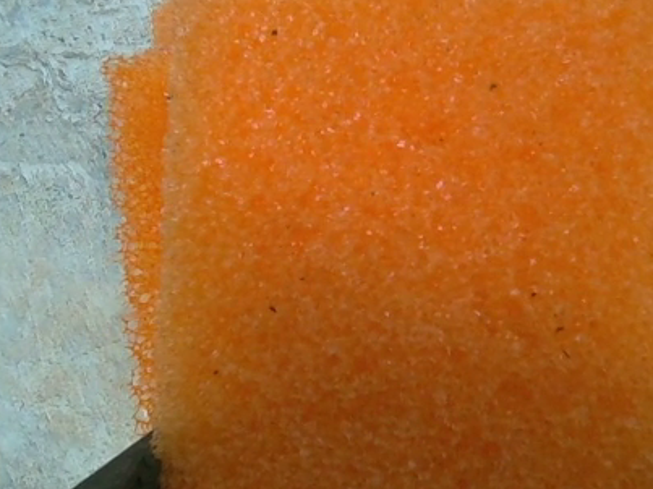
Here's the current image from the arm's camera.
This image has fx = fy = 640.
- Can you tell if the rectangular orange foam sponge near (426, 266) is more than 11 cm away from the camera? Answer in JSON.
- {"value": false}
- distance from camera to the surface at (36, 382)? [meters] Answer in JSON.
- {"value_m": 0.160}
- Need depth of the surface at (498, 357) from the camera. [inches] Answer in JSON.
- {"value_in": 2.8}
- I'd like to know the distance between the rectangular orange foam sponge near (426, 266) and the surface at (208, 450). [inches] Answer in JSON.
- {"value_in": 1.4}
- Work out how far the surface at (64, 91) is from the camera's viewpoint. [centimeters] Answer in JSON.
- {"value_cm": 16.5}
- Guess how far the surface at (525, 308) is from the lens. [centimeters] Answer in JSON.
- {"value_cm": 7.1}
